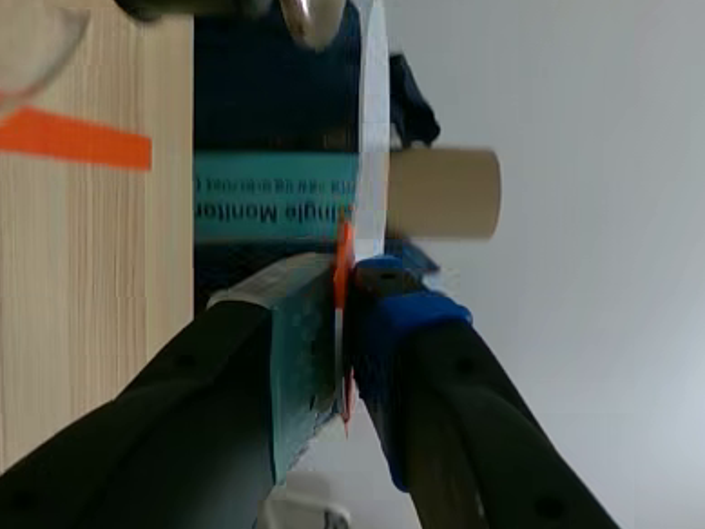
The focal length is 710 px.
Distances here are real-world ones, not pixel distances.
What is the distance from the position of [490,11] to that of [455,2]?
0.154 ft

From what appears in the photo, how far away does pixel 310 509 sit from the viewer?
2.02 m

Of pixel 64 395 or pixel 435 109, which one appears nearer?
pixel 64 395

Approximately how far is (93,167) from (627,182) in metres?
0.93

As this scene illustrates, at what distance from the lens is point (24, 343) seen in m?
0.30

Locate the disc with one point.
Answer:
[368, 105]

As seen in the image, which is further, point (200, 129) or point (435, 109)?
point (435, 109)

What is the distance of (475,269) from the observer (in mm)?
1294

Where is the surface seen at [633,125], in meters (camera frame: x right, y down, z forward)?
(0.415, -0.205, 1.014)

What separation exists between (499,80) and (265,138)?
0.56 metres

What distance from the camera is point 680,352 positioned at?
1398mm

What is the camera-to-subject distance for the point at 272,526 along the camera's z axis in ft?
7.31

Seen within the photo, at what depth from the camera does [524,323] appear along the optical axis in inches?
54.92

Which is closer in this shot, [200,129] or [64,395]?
[64,395]

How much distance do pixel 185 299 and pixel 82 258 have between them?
12.7 cm

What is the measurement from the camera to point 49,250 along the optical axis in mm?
319

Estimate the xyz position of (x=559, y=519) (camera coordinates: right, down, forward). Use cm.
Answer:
(1.9, 2.3, 6.3)

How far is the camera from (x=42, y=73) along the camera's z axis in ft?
0.98
